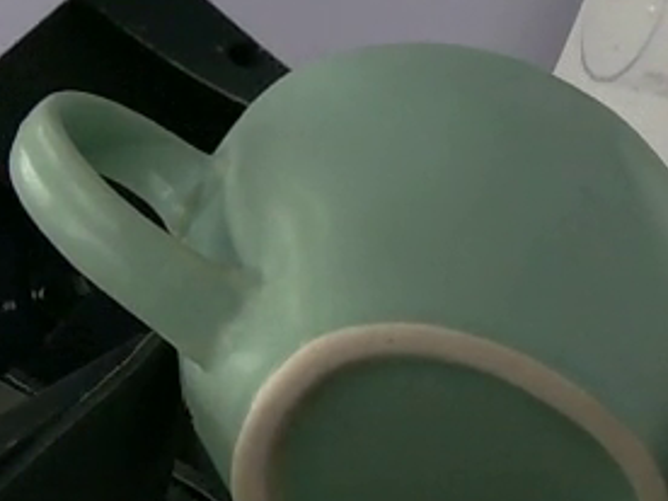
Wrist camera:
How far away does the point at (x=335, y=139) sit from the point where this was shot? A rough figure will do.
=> 4 inches.
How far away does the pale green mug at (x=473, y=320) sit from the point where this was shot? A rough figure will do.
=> 4 inches.
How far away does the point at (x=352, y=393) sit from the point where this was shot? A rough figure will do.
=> 4 inches.
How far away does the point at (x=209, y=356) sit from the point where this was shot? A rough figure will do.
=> 4 inches.
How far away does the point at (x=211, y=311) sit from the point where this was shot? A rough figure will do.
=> 4 inches.
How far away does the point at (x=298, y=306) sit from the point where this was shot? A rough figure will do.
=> 4 inches.
